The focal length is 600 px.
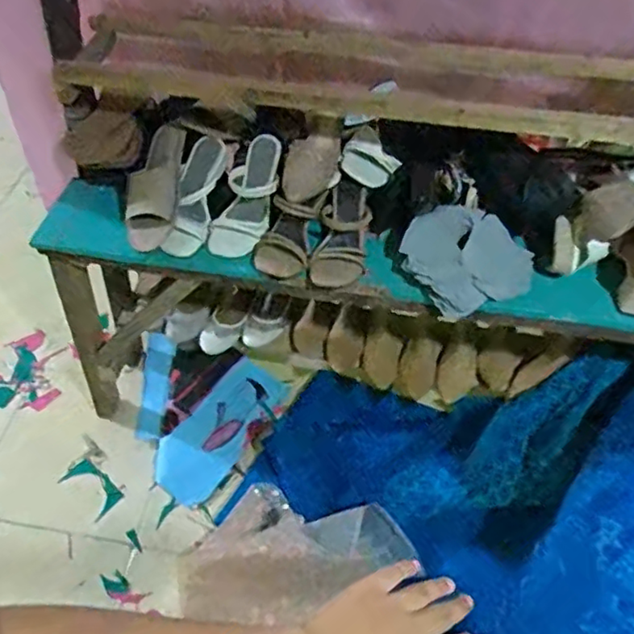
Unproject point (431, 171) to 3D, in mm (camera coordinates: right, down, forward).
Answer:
(186, -240, 995)

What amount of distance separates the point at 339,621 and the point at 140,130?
0.84m

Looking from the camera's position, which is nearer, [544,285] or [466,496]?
[544,285]

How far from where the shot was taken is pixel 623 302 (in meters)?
0.94

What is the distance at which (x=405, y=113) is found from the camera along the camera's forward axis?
1.01 m

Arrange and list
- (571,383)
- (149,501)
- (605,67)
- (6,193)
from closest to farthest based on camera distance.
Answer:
(605,67) → (571,383) → (149,501) → (6,193)

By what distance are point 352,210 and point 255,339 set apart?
1.406 feet

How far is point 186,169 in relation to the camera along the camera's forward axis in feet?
3.34

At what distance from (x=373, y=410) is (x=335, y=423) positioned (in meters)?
0.10

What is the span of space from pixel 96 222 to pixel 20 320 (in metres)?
0.73

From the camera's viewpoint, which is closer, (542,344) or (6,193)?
(542,344)

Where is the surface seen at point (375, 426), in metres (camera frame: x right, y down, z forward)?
(0.133, 0.252, 1.398)

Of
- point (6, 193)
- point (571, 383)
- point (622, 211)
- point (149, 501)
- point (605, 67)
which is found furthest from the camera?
point (6, 193)

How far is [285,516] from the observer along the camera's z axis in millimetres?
1221

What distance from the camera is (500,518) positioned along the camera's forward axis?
1180 mm

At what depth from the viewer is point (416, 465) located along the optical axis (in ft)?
4.31

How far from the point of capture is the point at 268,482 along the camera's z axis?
1.31 m

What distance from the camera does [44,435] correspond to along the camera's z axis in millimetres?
1389

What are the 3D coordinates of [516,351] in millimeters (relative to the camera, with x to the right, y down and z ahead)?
(412, 71, 1274)

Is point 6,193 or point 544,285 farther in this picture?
point 6,193

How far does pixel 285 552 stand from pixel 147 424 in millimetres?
475

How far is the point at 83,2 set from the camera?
0.94m

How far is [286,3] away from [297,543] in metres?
0.99
